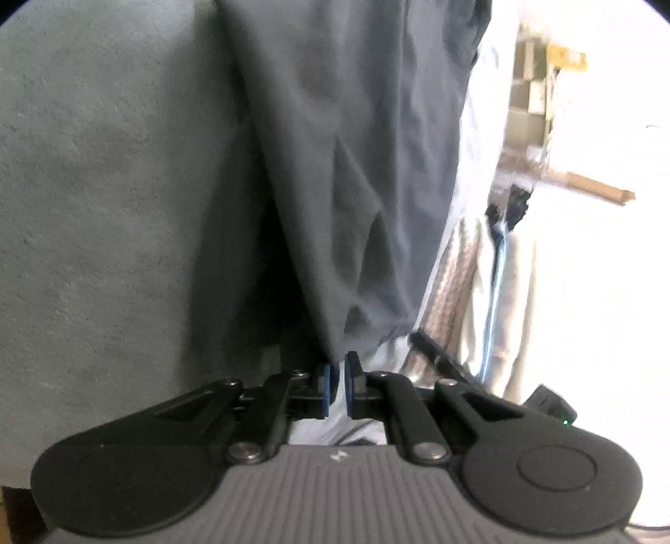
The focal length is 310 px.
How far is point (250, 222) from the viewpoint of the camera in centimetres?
14.0

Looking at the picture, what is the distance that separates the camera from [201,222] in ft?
0.388

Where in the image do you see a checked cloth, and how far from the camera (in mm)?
(454, 276), 491 mm

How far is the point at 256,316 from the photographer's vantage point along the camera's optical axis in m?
0.155

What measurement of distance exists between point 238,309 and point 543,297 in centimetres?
51.1

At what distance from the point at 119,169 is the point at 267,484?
0.104 m

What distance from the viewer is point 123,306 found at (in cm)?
9.8

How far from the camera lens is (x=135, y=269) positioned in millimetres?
99

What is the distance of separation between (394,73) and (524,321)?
45.6 cm

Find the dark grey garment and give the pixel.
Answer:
(352, 168)

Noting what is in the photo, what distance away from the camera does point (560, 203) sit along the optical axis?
5.364 feet

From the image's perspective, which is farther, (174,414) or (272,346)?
(272,346)

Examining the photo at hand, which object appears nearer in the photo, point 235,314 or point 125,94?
point 125,94

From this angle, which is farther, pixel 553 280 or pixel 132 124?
pixel 553 280

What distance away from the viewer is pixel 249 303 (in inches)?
5.86

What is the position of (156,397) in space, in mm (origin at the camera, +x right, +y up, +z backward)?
(-85, -53, -119)

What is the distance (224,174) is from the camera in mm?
119

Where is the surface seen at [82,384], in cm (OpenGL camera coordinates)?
(-10.2, -4.0, -8.7)

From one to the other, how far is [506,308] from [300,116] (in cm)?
45.9
